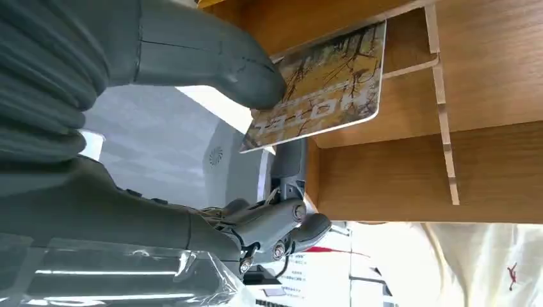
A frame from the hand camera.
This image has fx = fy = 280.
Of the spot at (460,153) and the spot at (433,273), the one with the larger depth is the spot at (433,273).
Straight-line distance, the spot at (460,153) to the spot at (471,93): 1.6in.
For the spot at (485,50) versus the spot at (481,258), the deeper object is the spot at (481,258).
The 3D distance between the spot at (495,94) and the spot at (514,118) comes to 1.0in.
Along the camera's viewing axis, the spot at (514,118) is 6.7in out.
